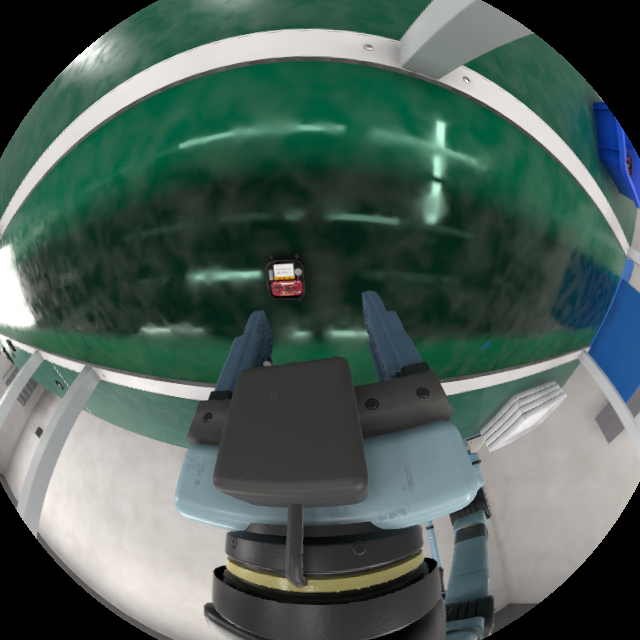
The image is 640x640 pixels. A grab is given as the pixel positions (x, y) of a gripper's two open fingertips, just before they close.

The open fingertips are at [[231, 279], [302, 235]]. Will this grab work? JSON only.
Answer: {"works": false, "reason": "slips"}

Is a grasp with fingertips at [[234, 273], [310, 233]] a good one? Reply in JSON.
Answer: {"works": false, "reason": "slips"}

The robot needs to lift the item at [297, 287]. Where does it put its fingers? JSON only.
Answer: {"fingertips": [[257, 277], [316, 276]]}

